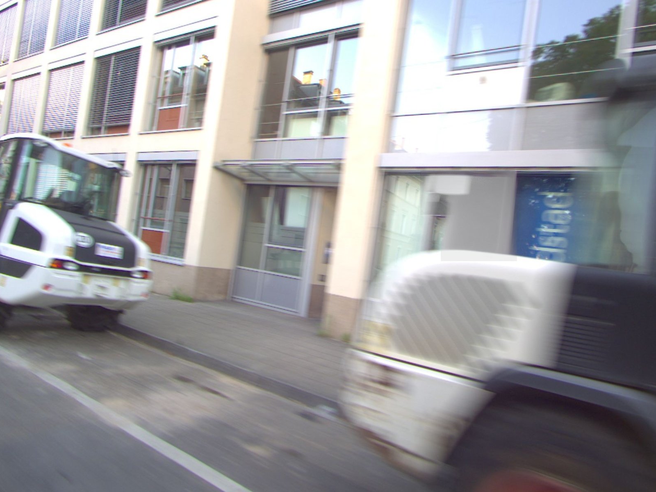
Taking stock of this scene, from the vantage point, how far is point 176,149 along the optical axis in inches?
410

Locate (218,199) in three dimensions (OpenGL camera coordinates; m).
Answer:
(-2.63, 1.08, -9.90)

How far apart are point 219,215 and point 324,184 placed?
278 cm

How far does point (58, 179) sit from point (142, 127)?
653 centimetres

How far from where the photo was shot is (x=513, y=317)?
187cm

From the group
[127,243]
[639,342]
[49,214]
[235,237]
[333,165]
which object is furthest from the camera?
[235,237]

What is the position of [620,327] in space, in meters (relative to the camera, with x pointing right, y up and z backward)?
(1.25, -0.34, -1.67)

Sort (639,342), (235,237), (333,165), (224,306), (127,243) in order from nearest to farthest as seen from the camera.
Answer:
(639,342)
(127,243)
(333,165)
(224,306)
(235,237)

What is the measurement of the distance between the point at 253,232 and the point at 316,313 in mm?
3044

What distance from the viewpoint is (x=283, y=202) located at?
12.1 meters

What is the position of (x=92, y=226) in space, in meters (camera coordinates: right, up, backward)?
(-3.07, 0.24, -5.45)

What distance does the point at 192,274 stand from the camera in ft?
31.5

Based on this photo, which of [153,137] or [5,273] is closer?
[5,273]

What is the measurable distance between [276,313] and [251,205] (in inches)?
118

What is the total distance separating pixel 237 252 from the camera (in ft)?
34.4

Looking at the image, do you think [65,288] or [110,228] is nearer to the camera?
[65,288]

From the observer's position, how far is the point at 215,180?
32.1 feet

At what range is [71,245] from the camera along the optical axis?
495 cm

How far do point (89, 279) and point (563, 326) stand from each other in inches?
208

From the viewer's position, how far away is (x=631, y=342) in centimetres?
165

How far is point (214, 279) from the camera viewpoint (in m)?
10.0

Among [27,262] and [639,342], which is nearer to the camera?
[639,342]

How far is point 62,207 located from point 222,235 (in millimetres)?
4621
